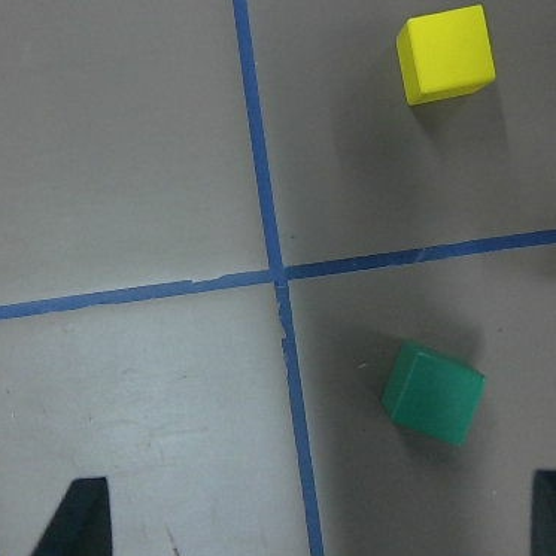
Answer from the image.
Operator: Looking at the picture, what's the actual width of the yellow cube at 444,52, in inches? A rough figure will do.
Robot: Approximately 2 in
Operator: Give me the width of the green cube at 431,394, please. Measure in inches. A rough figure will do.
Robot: Approximately 2 in
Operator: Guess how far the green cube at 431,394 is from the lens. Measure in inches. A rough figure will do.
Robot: Approximately 18 in
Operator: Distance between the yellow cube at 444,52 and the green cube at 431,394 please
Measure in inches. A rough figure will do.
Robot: Approximately 9 in
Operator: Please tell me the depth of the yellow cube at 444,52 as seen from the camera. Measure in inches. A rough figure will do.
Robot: Approximately 17 in
